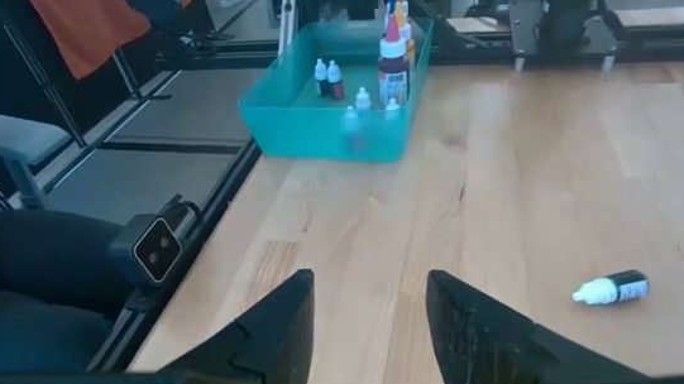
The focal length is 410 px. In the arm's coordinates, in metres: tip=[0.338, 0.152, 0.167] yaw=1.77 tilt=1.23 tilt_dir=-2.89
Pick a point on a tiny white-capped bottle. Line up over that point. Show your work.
Tiny white-capped bottle: at (622, 287)
Where the gripper would land: below the picture
Error right in the picture: about 0.167 m
Error up in the picture: about 0.114 m
Picture right, in the arm's axes = (cos(yaw), sin(yaw)) = (cos(1.77), sin(1.77)) = (-0.198, 0.980)
Picture up, in the arm's axes = (-sin(yaw), cos(yaw)) = (-0.980, -0.198)
Move = error right * picture right + error up * picture up = 0.167 * (-0.198, 0.980) + 0.114 * (-0.980, -0.198) = (-0.145, 0.141) m
New position = tip + move = (0.338, 0.152) + (-0.145, 0.141) = (0.193, 0.293) m
Length of the move = sqrt((-0.145)^2 + 0.141^2) = 0.202 m
Lined up already (within 0.02 m)? 0.202 >= 0.02, so no
